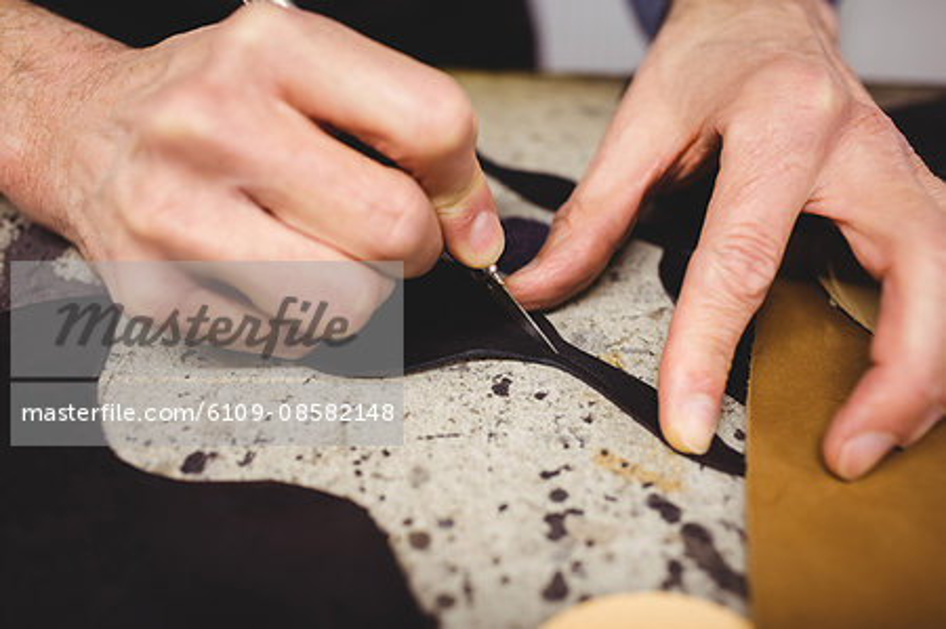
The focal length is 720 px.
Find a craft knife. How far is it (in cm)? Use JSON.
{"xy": [511, 303], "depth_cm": 17.6}
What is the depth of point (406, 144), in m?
0.139
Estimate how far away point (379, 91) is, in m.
0.135
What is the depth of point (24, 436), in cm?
15.0
